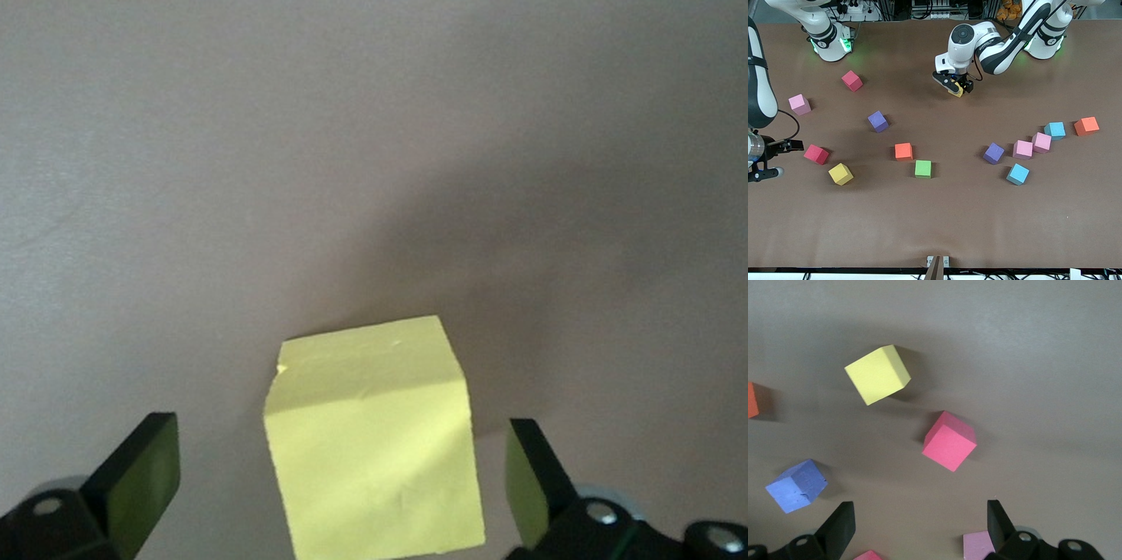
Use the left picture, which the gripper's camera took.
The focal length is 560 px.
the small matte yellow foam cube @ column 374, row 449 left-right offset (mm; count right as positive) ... 9
